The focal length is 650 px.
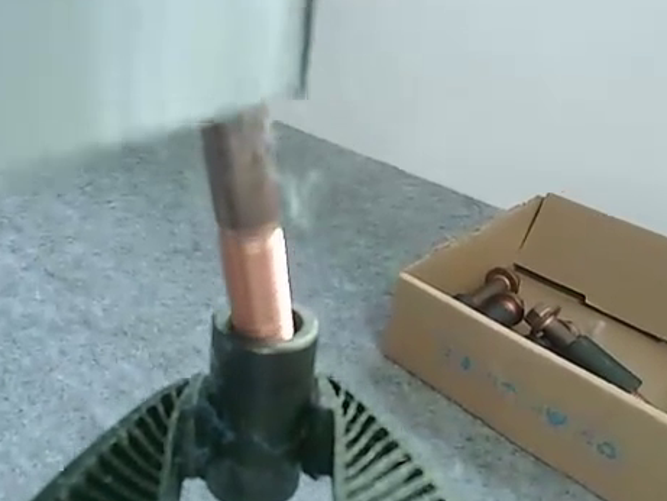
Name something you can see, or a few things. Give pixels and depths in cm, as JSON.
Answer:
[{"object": "black sleeve", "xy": [256, 375], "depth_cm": 10.4}]

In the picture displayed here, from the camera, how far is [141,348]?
323 mm

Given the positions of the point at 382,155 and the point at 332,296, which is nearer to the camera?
the point at 332,296

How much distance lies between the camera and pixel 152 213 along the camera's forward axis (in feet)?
1.45

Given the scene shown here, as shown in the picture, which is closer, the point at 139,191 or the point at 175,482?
the point at 175,482

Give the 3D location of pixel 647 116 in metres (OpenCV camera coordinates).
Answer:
(0.200, -0.085, 0.432)

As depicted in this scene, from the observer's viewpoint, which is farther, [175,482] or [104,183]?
[104,183]

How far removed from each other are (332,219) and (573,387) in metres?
0.23

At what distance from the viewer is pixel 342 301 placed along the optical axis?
0.38 m

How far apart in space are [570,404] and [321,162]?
12.83 inches

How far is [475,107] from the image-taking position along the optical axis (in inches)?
19.71

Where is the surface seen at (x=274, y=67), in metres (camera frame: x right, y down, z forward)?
(-0.008, -0.025, 0.090)

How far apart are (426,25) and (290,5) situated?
0.44 m

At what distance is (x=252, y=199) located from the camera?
0.10 metres

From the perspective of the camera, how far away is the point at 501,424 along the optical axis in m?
0.30

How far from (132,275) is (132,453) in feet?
0.96

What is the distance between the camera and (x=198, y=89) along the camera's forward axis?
0.07m

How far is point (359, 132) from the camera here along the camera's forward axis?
1.872 ft
